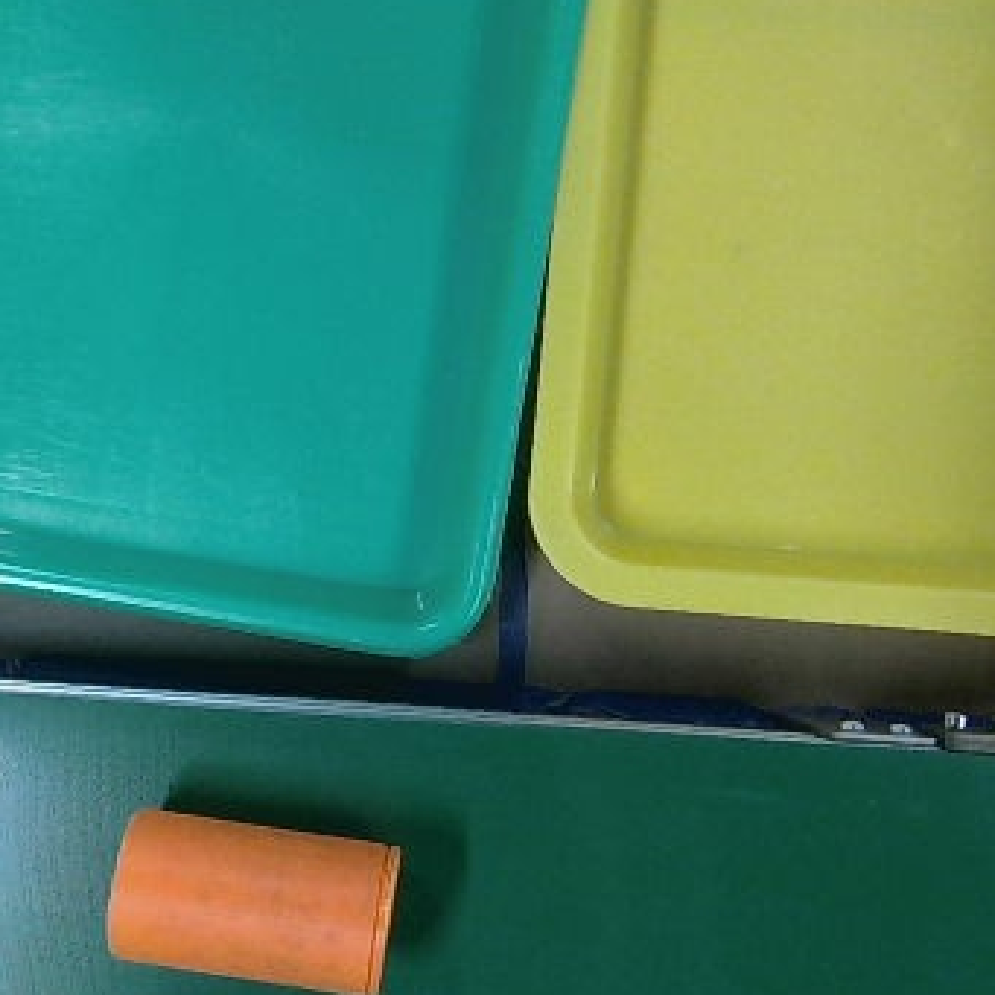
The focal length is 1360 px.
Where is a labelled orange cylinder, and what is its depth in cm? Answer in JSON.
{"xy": [214, 894], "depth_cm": 40.2}
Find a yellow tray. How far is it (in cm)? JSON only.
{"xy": [923, 334], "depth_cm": 46.0}
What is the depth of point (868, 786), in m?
0.410
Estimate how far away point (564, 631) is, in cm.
47.9
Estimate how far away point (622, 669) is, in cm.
48.0
